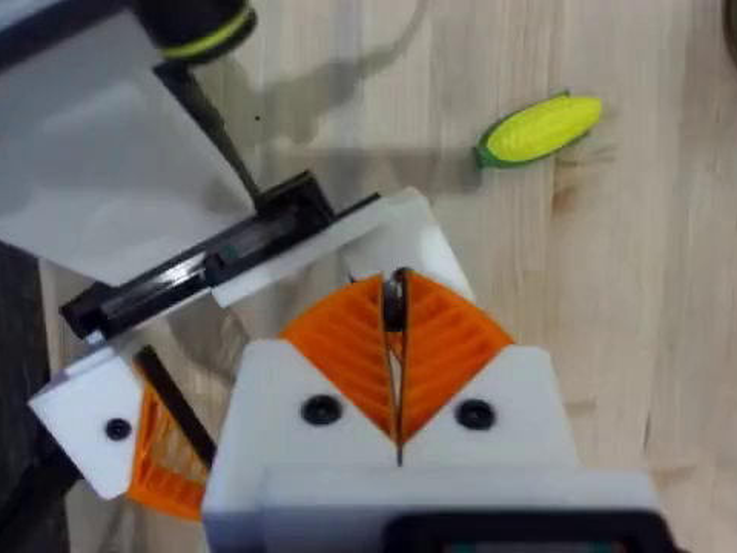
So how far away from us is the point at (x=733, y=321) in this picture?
Approximately 43.2 centimeters.
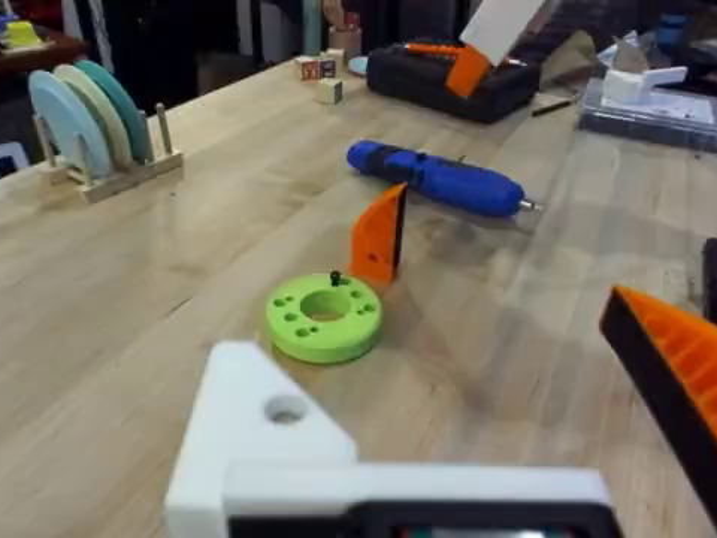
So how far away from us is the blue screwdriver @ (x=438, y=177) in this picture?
Approximately 57.5 centimeters.
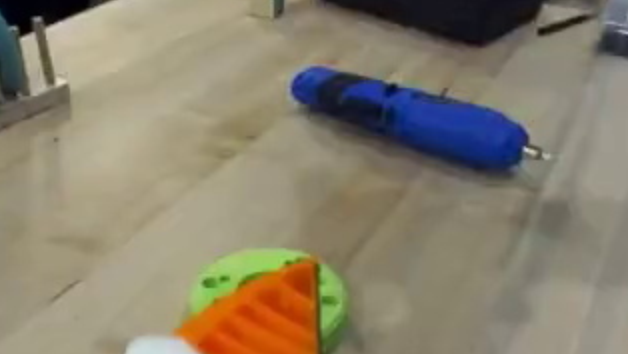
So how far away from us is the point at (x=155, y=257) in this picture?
Approximately 46.1 centimeters.
